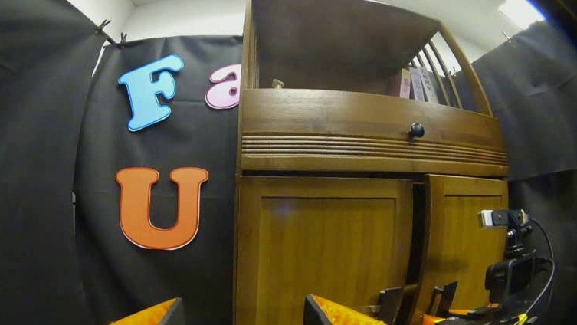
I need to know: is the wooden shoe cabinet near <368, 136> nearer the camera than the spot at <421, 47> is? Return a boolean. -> True
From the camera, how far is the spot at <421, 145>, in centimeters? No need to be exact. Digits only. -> 35
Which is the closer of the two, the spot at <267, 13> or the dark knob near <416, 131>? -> dark knob near <416, 131>
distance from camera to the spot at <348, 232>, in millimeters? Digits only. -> 319
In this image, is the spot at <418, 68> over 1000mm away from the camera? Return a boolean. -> False
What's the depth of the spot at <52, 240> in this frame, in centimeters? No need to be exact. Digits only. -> 37
